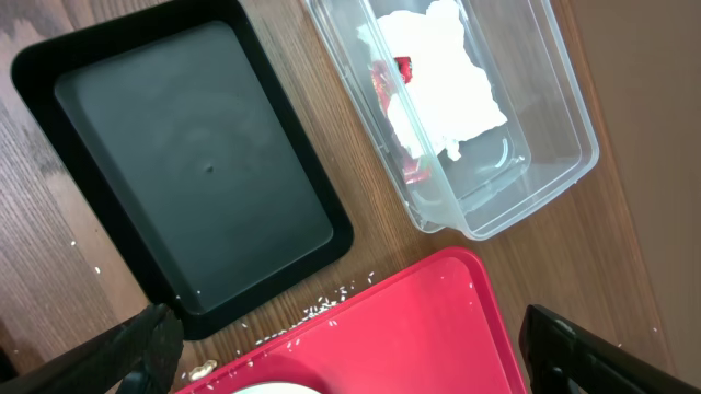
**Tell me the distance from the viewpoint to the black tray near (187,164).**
approximately 33.9 cm

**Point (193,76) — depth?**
approximately 33.9 cm

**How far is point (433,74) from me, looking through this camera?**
approximately 39.6 cm

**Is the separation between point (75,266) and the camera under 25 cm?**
no

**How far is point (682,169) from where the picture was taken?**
approximately 57.5 cm

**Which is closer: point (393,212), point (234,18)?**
point (234,18)

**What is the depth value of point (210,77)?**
approximately 34.4 cm

